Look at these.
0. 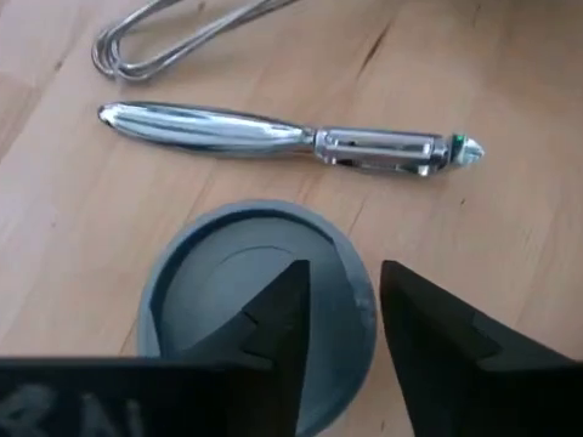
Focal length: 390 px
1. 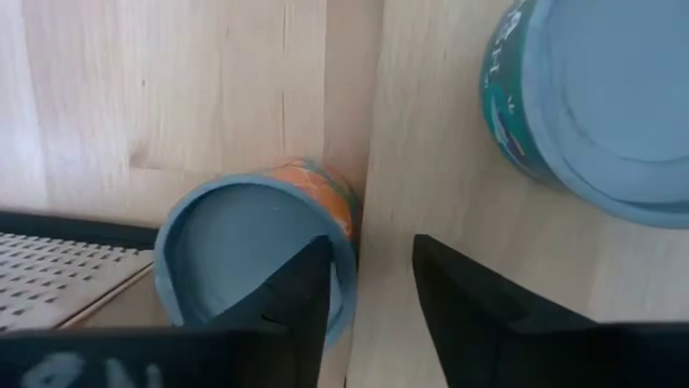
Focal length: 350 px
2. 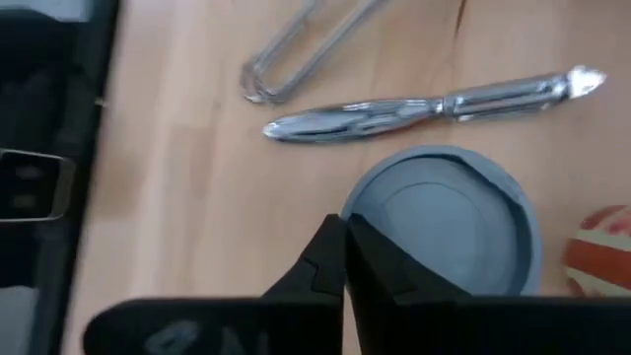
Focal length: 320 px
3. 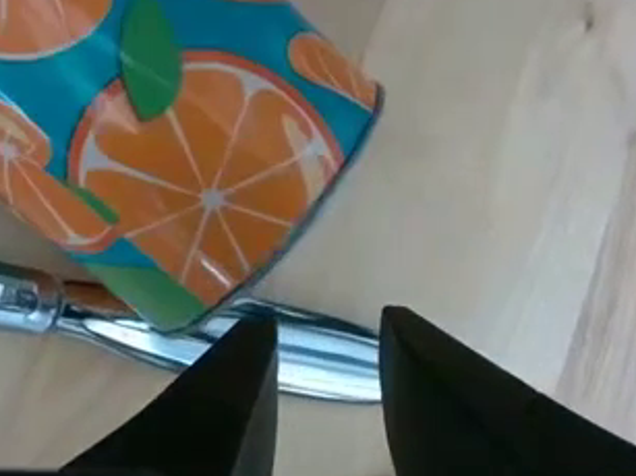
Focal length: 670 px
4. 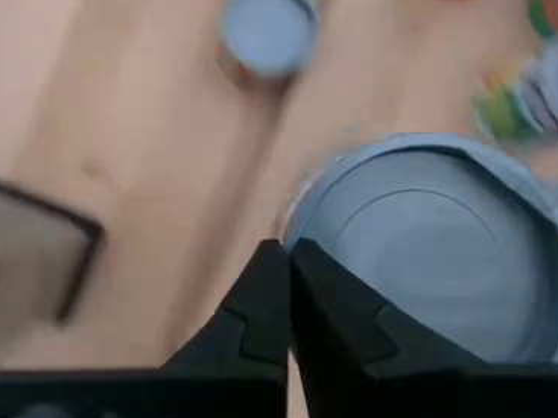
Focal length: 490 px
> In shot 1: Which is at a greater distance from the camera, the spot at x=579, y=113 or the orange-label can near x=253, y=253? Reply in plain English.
The orange-label can near x=253, y=253 is the farther one.
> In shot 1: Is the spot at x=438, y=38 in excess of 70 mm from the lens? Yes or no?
yes
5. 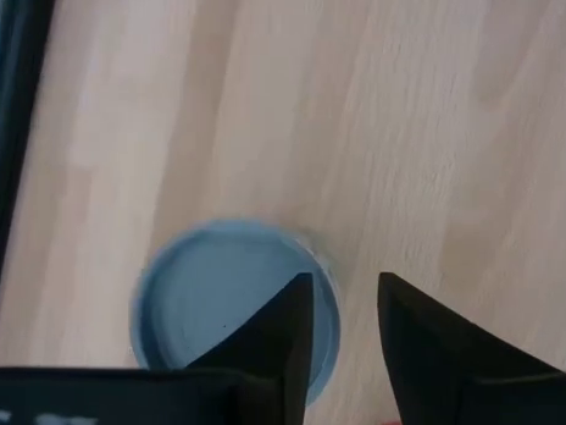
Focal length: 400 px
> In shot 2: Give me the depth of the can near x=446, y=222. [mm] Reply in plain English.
Its depth is about 114 mm.
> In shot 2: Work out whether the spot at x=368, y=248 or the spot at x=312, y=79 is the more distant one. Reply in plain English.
Looks like the spot at x=312, y=79.
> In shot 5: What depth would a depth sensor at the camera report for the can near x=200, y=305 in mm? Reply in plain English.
Around 141 mm.
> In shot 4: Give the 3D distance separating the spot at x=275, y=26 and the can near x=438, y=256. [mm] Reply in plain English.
It's about 246 mm.
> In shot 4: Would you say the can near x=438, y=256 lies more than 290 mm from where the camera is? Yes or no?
no
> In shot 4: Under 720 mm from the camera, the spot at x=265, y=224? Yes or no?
yes
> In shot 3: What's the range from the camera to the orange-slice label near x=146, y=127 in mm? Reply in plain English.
The orange-slice label near x=146, y=127 sits about 101 mm away.
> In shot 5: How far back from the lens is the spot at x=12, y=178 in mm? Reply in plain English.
The depth is 278 mm.
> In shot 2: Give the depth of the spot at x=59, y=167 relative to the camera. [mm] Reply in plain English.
About 210 mm.
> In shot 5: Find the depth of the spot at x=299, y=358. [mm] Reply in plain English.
Estimated at 72 mm.
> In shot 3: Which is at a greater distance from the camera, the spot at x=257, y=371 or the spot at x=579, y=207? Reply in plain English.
The spot at x=579, y=207 is further away.
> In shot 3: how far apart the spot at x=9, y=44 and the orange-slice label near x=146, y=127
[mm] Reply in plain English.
23 mm or so.
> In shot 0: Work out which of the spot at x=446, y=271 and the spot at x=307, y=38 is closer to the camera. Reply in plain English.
Going with the spot at x=446, y=271.
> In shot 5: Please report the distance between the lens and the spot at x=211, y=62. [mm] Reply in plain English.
It's roughly 261 mm from the lens.
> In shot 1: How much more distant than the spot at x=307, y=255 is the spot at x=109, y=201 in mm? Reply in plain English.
Around 85 mm deeper.
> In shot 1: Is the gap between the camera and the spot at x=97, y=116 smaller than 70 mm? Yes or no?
no
